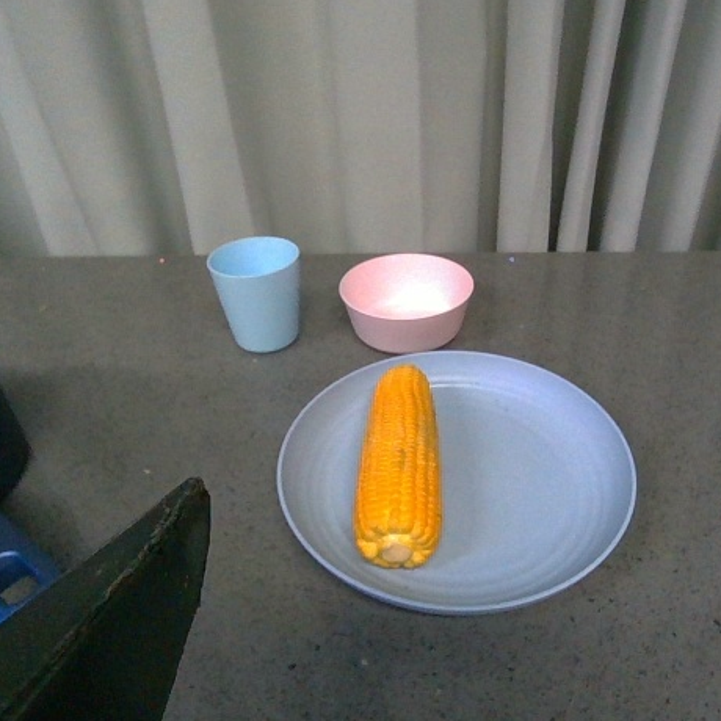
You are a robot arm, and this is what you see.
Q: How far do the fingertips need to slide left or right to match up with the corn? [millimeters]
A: I'd say 17mm left.
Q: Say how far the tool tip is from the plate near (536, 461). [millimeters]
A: It measures 334mm.
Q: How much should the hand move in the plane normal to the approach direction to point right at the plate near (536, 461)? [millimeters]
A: You'd move 74mm right and 205mm down.
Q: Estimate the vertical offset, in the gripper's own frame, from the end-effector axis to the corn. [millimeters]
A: Just 171mm down.
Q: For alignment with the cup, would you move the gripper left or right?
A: From what I can see, left.
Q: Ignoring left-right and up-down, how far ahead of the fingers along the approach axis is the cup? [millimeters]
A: The cup is 379mm ahead.
